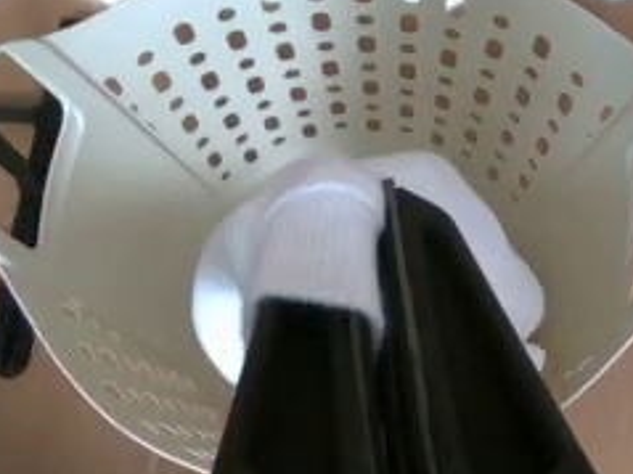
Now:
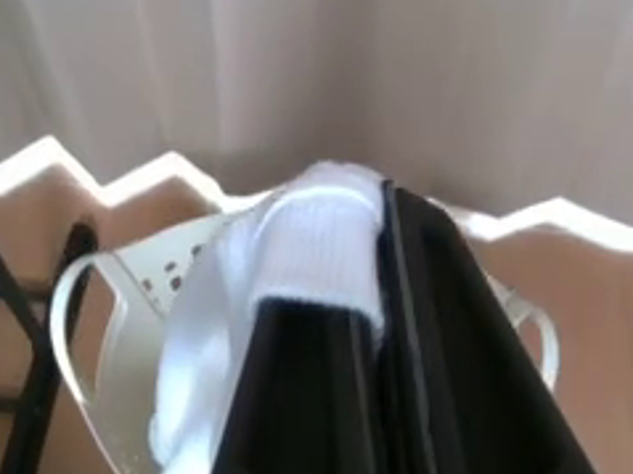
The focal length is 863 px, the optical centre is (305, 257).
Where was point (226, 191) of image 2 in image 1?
out of view
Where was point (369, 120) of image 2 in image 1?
out of view
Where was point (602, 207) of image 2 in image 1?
out of view
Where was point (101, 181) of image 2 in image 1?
out of view
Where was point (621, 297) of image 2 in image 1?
out of view
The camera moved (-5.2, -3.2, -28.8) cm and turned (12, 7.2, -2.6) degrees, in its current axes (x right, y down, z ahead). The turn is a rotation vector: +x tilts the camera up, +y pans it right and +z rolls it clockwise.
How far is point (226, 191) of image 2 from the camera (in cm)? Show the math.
Same point in image 1: out of view, so can't triangulate
Estimated depth ≈ 129.3 cm
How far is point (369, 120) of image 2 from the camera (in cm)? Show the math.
Same point in image 1: out of view, so can't triangulate
Estimated depth ≈ 109.7 cm
